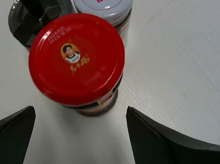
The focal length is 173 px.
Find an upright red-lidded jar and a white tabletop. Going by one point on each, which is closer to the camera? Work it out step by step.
Upright red-lidded jar: pixel (77, 58), depth ≈ 11.3 cm
White tabletop: pixel (184, 49), depth ≈ 23.9 cm
Depths: 11.3 < 23.9
Closer: upright red-lidded jar
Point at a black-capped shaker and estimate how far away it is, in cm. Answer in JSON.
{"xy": [37, 13], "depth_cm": 14.5}
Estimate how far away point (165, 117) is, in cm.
22.3
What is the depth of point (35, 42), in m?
0.119
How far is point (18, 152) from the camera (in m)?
0.116
